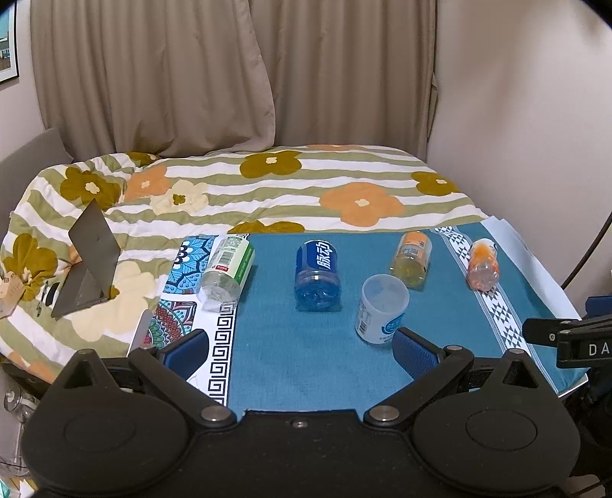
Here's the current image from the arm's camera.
Query: Is pixel column 72, row 205 nearer to the camera than pixel column 256, row 382, or the other way round?
A: pixel column 72, row 205
B: pixel column 256, row 382
Result: B
Query: In three-dimensional space, how far apart are pixel column 466, row 354 and pixel column 72, row 205?
A: 259.3 centimetres
B: 90.7 centimetres
C: 128.8 centimetres
D: 182.7 centimetres
Result: C
Query: How far does the camera sit from pixel column 371, row 319?
A: 53.3 centimetres
B: 32.7 centimetres
C: 20.0 centimetres
Result: B
